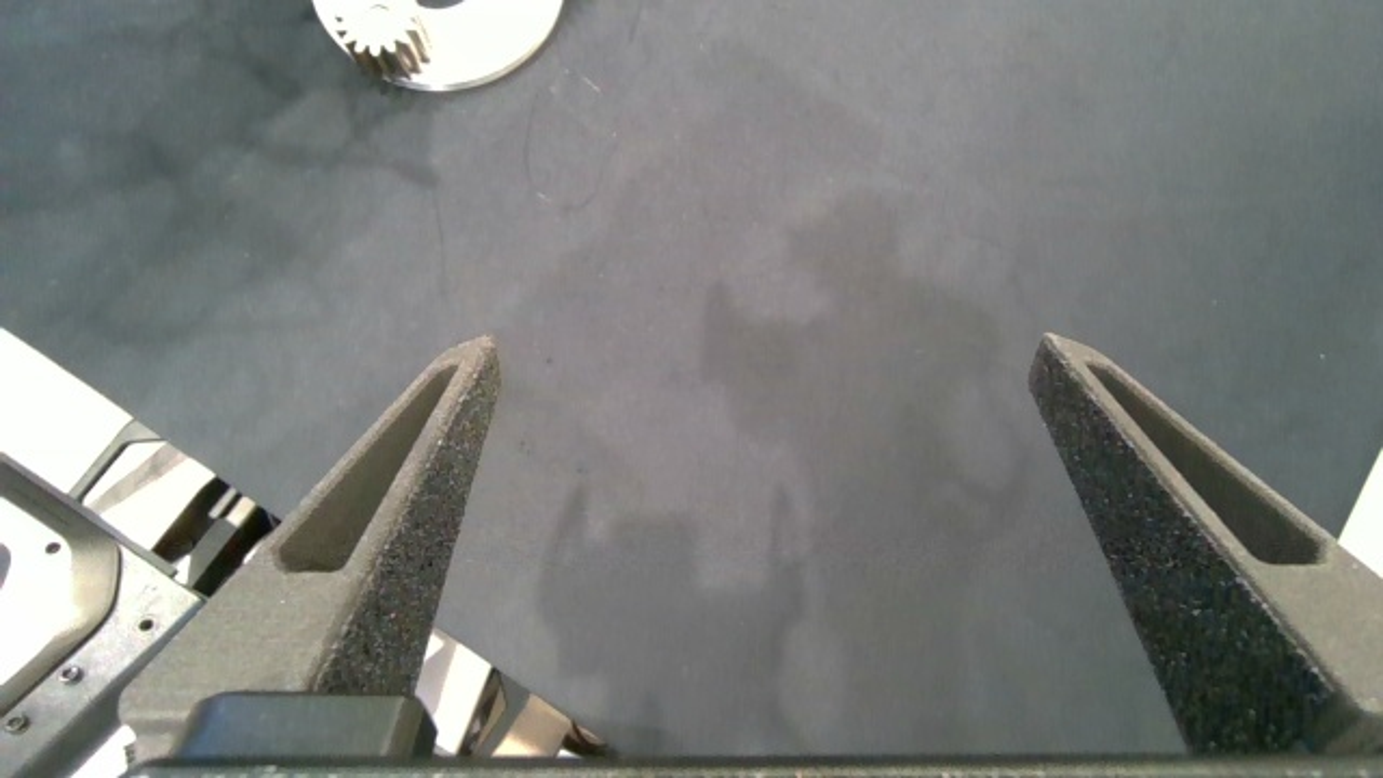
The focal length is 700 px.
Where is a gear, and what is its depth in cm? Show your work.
Pixel: (372, 46)
Endpoints: (342, 38), (426, 38)
Apparent span = 426 − 342 = 84 px
Actual span ≈ 4.4 cm
Distance = focal length × actual span / apparent span = 700 × 4.4 / 84 = 36.7 cm
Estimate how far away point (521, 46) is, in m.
0.381
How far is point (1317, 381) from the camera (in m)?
0.391
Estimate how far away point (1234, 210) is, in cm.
40.3
